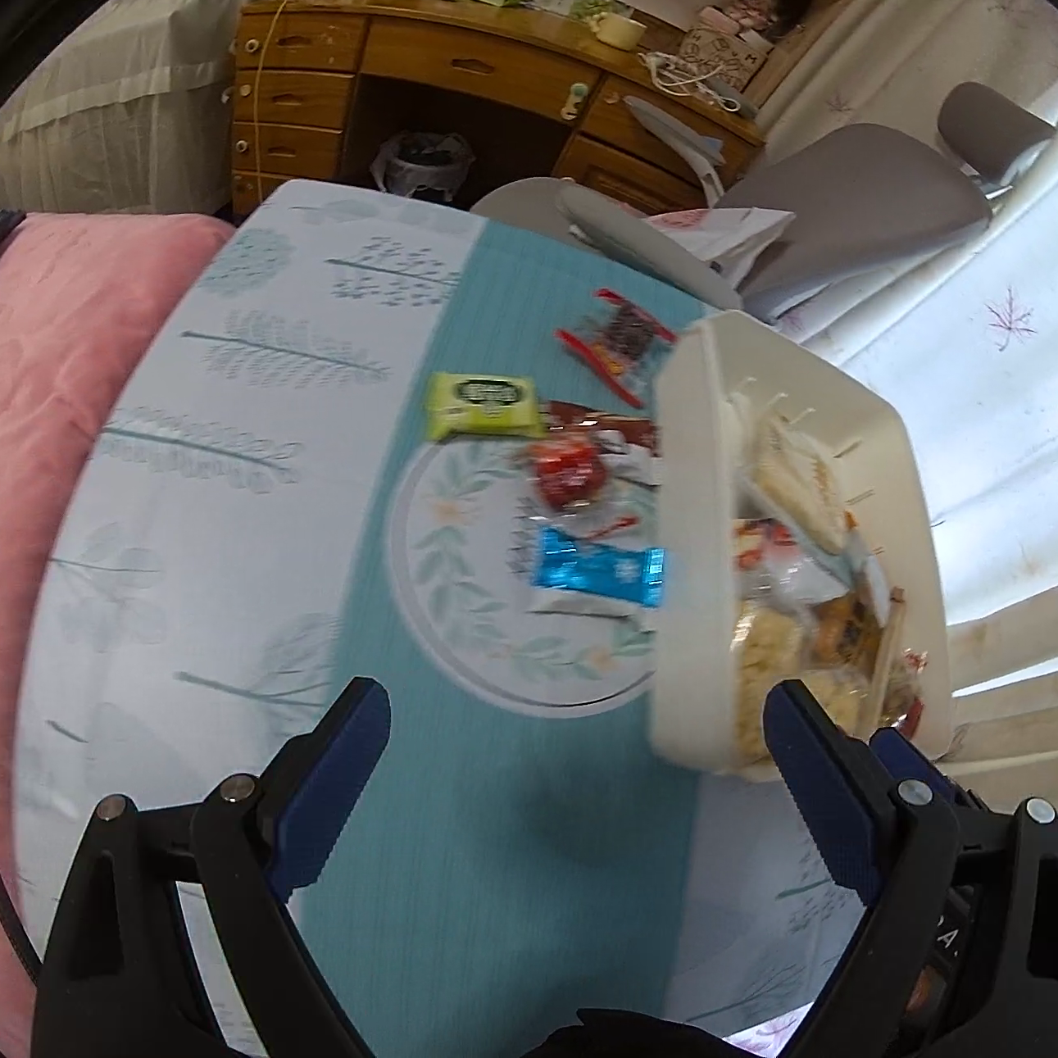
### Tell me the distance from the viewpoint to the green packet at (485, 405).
31.1 centimetres

